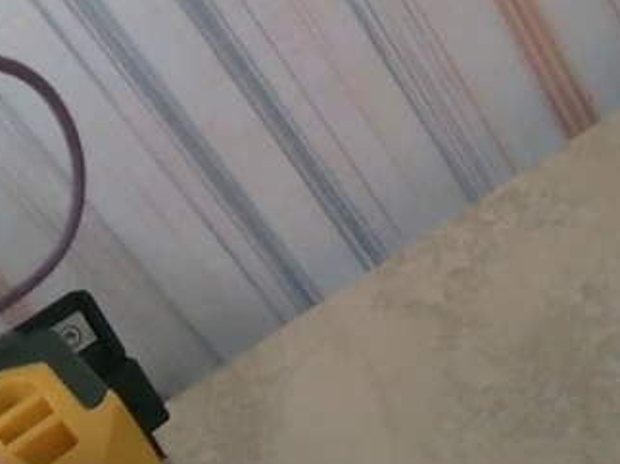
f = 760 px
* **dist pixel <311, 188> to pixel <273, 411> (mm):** 203
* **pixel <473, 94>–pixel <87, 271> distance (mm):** 382
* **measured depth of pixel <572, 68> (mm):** 679
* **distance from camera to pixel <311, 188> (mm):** 687
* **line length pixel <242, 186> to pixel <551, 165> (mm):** 261
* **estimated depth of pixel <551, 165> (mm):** 622
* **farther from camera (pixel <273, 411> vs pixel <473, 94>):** pixel <473, 94>
